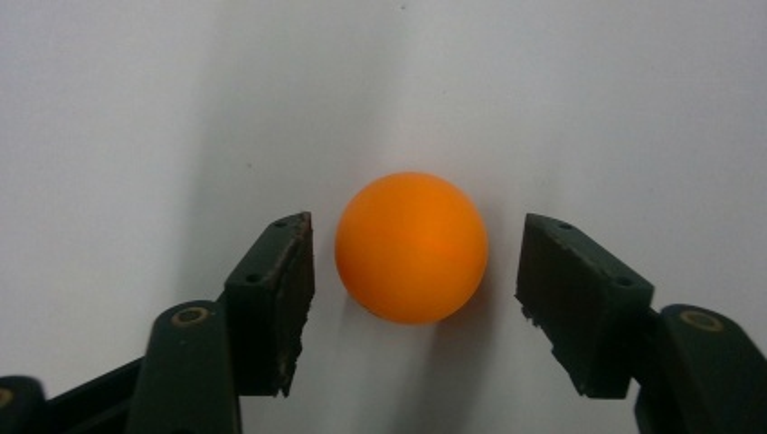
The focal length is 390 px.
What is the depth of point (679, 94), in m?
0.116
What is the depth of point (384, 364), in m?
0.123
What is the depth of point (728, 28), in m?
0.115
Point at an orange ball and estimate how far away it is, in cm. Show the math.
Position in the image: (411, 235)
Opposite edges: (411, 172), (411, 322)
Size in pixels = 322 - 172 = 150 px
Real size ≈ 3.7 cm
Depth = focal length · real size / size in pixels = 390 · 3.7 / 150 = 9.6 cm
